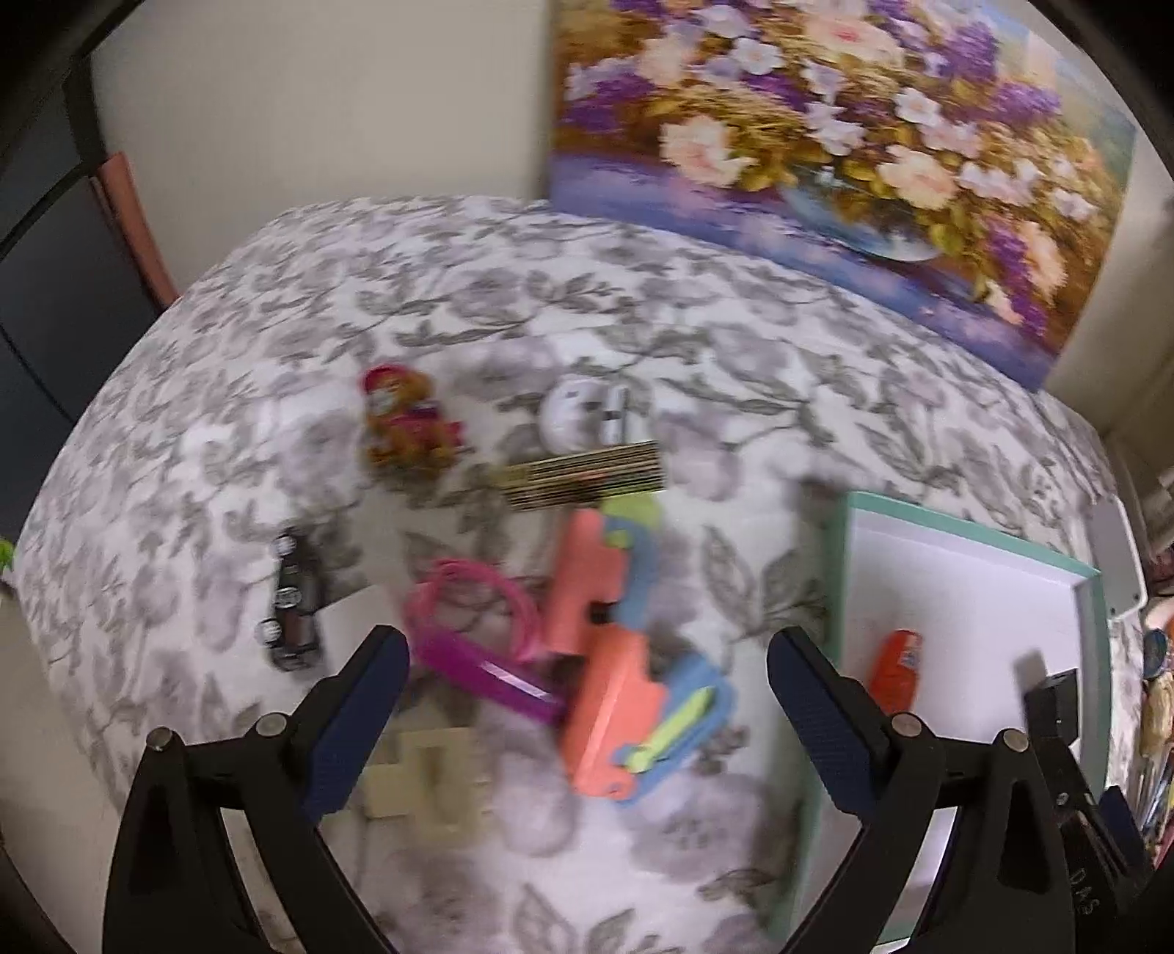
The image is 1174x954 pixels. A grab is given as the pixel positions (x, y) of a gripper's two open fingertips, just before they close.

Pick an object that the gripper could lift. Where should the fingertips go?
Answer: [[542, 754], [726, 659]]

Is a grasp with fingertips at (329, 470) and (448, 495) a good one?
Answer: No

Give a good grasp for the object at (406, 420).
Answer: [[352, 462], [459, 407]]

